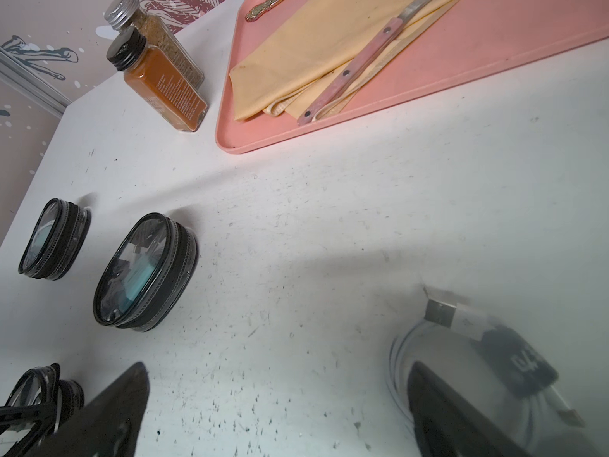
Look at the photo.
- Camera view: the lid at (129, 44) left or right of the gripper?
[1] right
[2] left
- 2
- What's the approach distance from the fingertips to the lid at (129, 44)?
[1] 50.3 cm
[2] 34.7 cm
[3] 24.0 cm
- 3
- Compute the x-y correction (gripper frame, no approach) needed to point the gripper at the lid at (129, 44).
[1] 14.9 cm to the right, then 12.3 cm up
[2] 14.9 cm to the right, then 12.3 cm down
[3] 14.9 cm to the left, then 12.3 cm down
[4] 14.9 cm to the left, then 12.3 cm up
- 4
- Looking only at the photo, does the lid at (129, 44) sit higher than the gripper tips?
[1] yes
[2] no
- 1
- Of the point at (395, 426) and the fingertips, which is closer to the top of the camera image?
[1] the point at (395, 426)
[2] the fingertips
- 2
